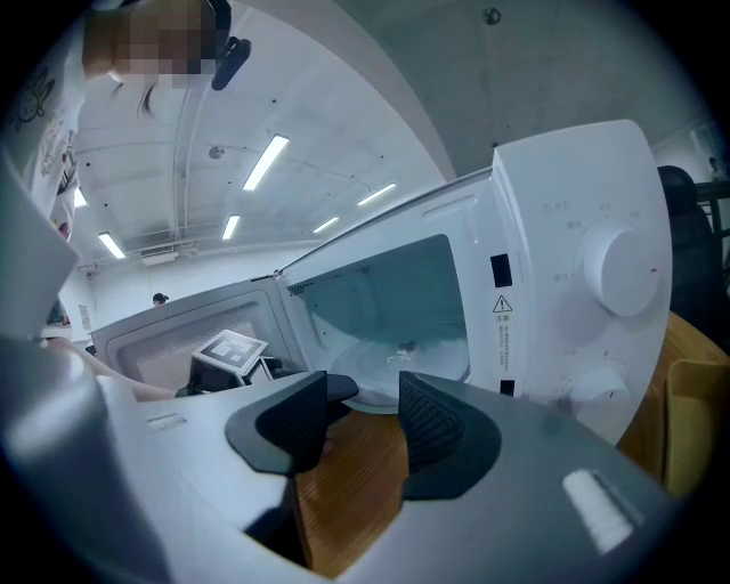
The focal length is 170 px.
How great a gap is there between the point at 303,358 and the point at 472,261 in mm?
322

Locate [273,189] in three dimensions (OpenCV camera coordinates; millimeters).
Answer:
(-2049, -2226, 3327)

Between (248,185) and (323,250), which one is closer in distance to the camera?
(323,250)

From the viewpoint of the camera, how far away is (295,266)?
0.261 meters

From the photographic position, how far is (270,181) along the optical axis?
3.083m

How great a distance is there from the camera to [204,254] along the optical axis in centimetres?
416.6

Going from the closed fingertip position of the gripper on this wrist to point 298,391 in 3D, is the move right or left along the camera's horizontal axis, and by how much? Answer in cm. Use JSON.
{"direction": "left", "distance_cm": 2.2}

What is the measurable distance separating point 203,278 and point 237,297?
600.1cm

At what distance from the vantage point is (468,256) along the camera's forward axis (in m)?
0.115

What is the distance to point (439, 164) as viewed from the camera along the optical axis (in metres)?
2.074

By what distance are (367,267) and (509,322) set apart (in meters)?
0.400

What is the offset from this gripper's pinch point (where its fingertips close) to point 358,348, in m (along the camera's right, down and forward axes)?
(-0.005, 0.083, 0.272)

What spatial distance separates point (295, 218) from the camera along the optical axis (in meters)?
4.639

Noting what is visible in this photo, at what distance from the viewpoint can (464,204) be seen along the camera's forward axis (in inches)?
4.14

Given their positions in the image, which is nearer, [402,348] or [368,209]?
[402,348]

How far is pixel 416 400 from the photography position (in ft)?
0.243

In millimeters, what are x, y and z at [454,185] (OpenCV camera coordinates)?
(65, -74, 105)

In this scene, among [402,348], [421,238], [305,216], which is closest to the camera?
[421,238]

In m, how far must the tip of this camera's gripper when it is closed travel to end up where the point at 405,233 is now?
0.114

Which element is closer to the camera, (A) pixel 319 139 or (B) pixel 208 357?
(B) pixel 208 357

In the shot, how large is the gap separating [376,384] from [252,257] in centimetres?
614.8

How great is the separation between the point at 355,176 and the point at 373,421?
449.4cm

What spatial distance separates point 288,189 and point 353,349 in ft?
14.144

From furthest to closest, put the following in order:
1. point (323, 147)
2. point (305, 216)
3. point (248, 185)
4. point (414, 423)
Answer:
point (305, 216)
point (323, 147)
point (248, 185)
point (414, 423)

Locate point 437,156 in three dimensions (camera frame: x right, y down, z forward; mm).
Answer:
(964, -1733, 1848)

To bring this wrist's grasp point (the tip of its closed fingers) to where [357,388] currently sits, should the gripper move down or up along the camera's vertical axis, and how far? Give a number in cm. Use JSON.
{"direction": "down", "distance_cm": 7.7}

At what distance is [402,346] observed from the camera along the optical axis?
1.120 ft
